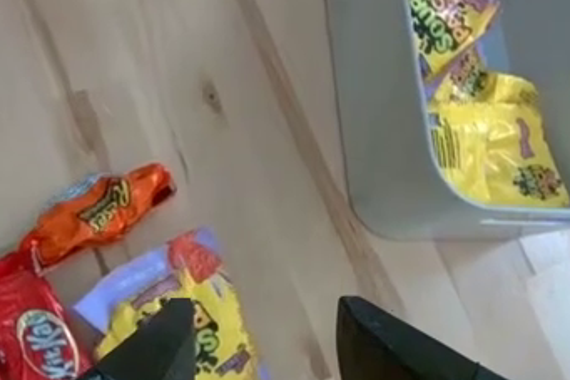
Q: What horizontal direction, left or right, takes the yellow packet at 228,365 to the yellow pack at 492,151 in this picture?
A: right
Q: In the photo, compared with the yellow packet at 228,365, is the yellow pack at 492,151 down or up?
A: up
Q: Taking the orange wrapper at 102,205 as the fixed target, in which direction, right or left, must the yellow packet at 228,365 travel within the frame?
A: left
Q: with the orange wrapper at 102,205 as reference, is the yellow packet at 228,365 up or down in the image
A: down
